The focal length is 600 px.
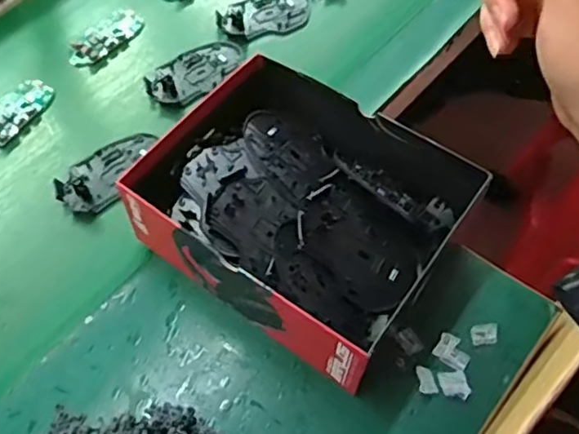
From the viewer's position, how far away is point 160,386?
475 mm

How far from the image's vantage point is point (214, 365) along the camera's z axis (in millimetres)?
486

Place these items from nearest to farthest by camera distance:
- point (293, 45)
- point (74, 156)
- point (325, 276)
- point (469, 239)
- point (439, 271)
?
1. point (325, 276)
2. point (439, 271)
3. point (74, 156)
4. point (293, 45)
5. point (469, 239)

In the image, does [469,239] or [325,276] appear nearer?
[325,276]

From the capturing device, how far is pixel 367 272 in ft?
1.626

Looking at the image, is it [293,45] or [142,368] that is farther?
[293,45]

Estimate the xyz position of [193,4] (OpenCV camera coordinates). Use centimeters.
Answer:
(-11.8, -26.2, 73.5)

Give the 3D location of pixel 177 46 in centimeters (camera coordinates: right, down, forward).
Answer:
(-13.0, -19.9, 69.5)

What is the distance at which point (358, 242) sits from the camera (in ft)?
1.657

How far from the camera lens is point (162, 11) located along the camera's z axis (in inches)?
28.79

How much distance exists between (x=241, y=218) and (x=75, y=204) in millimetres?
174

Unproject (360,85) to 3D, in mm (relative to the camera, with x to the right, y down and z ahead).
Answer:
(76, -142, 652)

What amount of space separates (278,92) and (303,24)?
199 mm

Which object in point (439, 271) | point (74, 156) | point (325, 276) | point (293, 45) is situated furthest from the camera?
point (293, 45)

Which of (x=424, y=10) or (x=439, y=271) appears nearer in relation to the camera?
(x=439, y=271)

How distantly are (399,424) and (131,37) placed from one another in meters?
0.518

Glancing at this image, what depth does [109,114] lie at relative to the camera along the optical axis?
0.641 meters

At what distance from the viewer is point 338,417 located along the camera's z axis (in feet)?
1.547

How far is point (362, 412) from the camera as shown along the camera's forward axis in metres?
0.473

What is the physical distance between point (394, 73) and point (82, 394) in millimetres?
449

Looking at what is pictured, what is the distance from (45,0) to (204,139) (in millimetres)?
365

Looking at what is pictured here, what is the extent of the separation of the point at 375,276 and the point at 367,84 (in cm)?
24.8

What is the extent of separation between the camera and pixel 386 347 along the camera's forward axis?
0.501m
